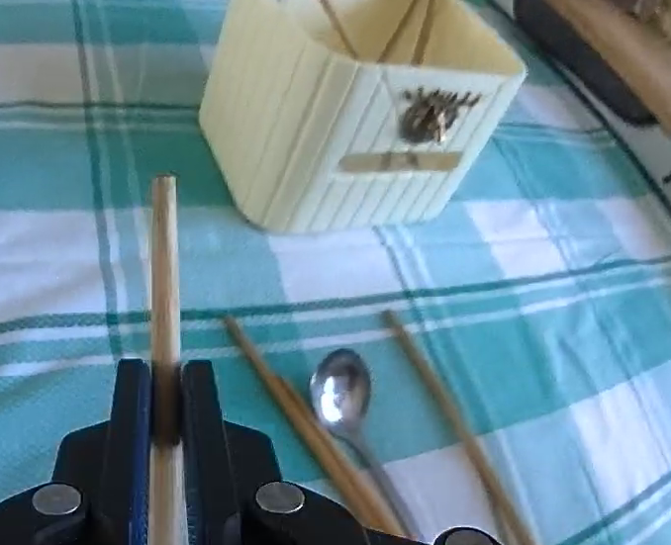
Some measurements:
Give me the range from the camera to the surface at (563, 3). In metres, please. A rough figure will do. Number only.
0.70

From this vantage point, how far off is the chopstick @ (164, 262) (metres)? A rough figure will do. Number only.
0.14

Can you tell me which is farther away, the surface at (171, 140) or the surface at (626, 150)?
surface at (626, 150)

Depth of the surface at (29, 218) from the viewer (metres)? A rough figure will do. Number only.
0.30

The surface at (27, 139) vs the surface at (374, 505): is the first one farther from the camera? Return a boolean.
True

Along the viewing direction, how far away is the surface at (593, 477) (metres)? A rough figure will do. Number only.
0.34

